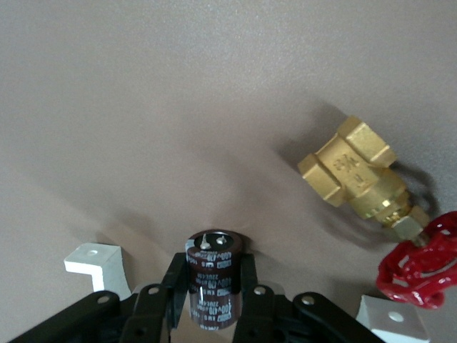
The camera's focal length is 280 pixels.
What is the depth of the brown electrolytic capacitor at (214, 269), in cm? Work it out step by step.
Real size ≈ 5.3 cm
Edge pixels: (214, 229), (214, 329)
Size in the image = 329 - 229 = 100 px
Distance = focal length · real size / size in the image = 280 · 5.3 / 100 = 14.8 cm
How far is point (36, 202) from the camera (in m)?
0.190
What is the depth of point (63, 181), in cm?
18.0
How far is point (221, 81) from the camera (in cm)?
14.1
